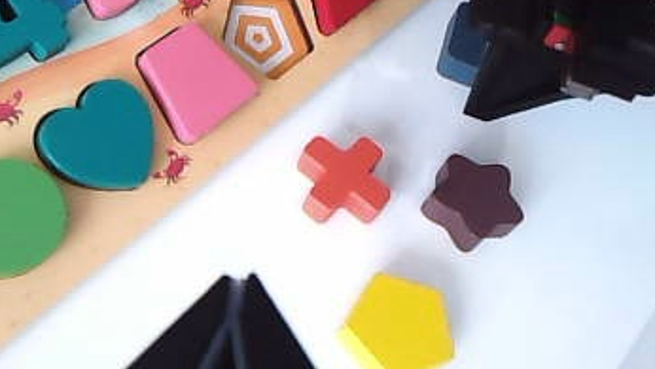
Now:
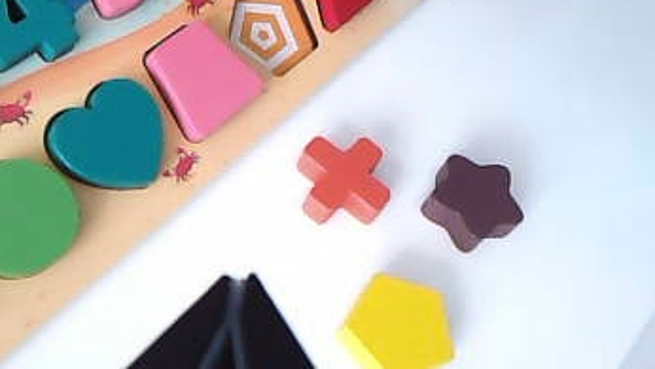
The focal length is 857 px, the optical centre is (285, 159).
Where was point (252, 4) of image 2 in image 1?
[247, 7]
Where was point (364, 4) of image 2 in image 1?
[361, 8]
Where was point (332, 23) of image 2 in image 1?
[328, 27]
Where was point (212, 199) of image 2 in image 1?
[204, 202]
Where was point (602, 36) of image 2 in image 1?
hidden
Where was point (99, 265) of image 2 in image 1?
[87, 266]
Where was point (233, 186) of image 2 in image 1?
[225, 189]
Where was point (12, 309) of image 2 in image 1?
out of view
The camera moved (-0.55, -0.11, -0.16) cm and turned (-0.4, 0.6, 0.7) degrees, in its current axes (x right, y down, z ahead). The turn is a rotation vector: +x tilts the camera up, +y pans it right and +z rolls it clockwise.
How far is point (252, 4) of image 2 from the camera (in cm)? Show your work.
Same point in image 1: (247, 7)
Lens distortion: small
Without the rotation = (247, 7) rotated by (0.4, -0.6, -0.7) degrees = (236, 1)
Shift in x = 236 - 252 = -16 px
Pixels from centre = 236 - 285 = -49 px
Depth = (focal length * move right - pixels from centre * move ahead) / shift = (857 * (-0.55) - (-49) * (-0.16)) / (-16) = (-471.35 - 7.84) / (-16) = -479.19 / (-16) = 29.9 cm
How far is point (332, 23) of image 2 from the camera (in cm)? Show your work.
Same point in image 1: (328, 27)
Lens distortion: small
Without the rotation = (328, 27) rotated by (0.4, -0.6, -0.7) degrees = (317, 20)
Shift in x = 317 - 332 = -15 px
Pixels from centre = 317 - 285 = 32 px
Depth = (focal length * move right - pixels from centre * move ahead) / shift = (857 * (-0.55) - 32 * (-0.16)) / (-15) = (-471.35 - (-5.12)) / (-15) = -466.23 / (-15) = 31.1 cm
